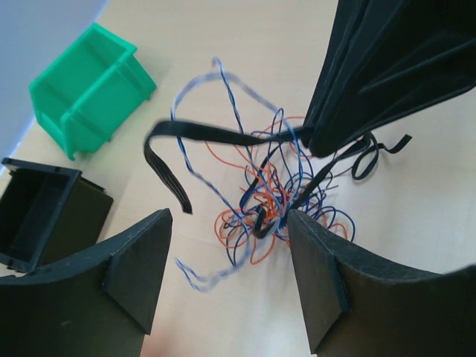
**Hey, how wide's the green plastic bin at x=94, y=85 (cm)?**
13 centimetres

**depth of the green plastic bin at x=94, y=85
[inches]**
15 inches

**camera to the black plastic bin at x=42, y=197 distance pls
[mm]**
435 millimetres

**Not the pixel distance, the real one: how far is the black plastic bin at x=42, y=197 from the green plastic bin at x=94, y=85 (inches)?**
8 inches

